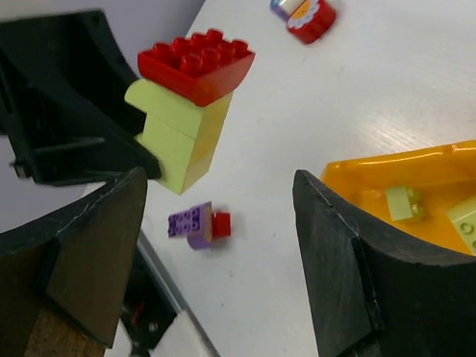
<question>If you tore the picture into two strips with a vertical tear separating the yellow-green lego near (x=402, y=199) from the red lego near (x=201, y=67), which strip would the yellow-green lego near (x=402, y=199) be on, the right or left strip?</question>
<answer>right</answer>
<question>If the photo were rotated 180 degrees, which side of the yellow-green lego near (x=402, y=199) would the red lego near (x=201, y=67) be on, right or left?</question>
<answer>right</answer>
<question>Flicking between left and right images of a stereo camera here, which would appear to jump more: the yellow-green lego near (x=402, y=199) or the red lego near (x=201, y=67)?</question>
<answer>the red lego</answer>
